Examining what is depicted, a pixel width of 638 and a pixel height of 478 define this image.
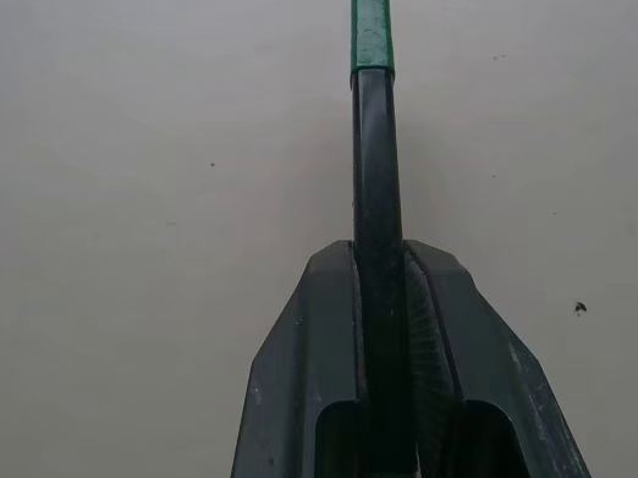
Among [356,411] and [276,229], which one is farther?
[276,229]

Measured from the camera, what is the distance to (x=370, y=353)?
8.0 centimetres

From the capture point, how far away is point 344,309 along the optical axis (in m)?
0.072

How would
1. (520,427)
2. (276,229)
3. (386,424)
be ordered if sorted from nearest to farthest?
(520,427)
(386,424)
(276,229)

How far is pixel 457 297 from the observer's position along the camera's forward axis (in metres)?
0.072

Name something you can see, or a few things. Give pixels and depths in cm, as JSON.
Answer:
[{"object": "cap", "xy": [369, 25], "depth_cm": 10.3}]

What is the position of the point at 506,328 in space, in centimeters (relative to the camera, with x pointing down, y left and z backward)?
(1.3, -2.8, -7.1)

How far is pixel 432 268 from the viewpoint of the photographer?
79 mm

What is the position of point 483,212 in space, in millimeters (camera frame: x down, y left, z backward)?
(-6, -40, -115)

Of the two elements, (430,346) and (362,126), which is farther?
(362,126)

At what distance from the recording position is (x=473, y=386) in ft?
0.200

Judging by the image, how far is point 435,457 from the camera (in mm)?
67

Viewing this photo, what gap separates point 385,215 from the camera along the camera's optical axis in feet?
0.298

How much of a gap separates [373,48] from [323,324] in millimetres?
62

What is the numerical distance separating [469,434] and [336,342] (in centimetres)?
2.1

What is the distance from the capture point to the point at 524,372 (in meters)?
0.064
